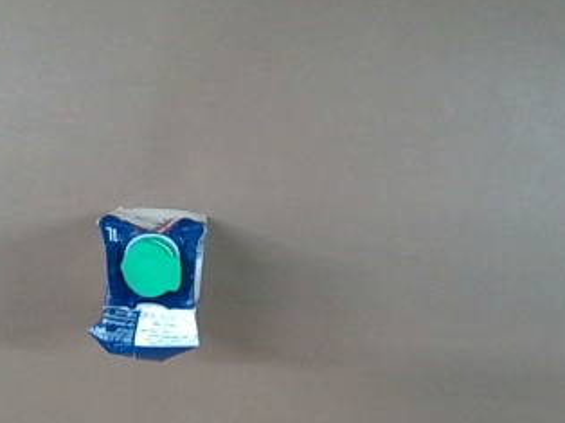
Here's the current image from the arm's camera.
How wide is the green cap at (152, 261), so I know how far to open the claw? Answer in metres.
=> 0.033 m
